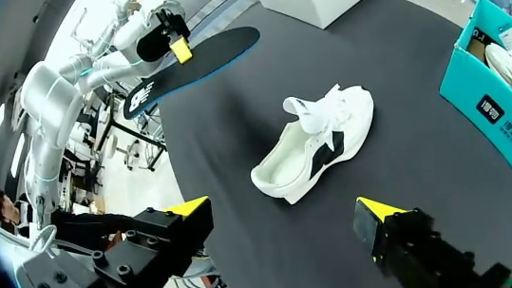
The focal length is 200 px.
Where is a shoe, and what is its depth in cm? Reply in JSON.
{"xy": [330, 132], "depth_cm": 34.2}
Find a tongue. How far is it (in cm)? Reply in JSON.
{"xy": [312, 122], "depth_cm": 30.8}
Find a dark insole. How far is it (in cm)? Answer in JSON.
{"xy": [214, 53], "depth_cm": 26.7}
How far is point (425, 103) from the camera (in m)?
0.36
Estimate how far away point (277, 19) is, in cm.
69.4
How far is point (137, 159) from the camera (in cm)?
215.7
